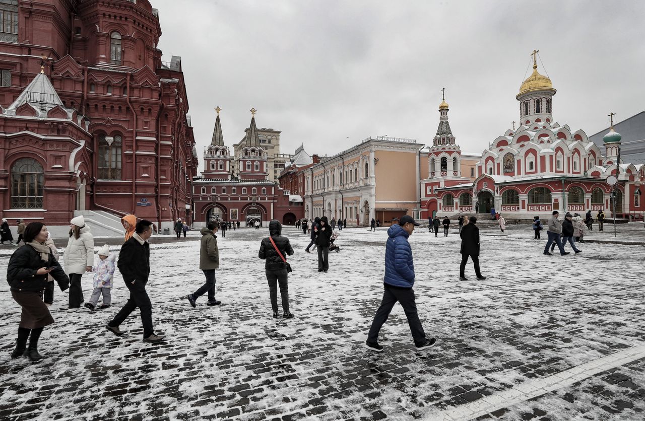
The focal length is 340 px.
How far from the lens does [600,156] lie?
41844 millimetres

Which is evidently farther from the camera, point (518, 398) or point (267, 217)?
point (267, 217)

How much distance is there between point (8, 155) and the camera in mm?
21219

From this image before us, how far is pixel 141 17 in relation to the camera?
98.7 ft

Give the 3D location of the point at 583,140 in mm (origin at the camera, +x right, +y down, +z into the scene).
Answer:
(33712, -9022, 43844)

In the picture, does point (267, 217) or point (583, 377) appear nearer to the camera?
point (583, 377)

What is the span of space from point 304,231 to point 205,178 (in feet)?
123

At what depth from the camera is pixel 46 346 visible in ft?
14.6

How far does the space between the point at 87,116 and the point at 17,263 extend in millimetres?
27783

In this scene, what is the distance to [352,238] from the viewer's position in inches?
956

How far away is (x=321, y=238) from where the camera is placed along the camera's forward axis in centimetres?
991

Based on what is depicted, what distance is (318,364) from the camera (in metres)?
3.89

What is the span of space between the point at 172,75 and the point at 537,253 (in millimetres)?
35741

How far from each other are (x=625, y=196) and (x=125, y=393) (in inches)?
2116

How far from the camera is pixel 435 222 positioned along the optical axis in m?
27.7

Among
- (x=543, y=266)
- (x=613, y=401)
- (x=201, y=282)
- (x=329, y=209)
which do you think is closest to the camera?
(x=613, y=401)

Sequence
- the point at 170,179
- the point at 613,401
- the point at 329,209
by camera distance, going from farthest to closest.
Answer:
1. the point at 329,209
2. the point at 170,179
3. the point at 613,401

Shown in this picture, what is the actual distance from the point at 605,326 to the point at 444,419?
12.7ft

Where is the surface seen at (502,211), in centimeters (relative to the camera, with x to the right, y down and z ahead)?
(2075, 15, 3906)

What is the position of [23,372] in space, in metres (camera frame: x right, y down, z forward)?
(-3.28, 1.78, 3.72)

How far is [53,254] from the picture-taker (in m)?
5.12

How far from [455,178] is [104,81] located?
136 feet

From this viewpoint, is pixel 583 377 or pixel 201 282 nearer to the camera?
pixel 583 377
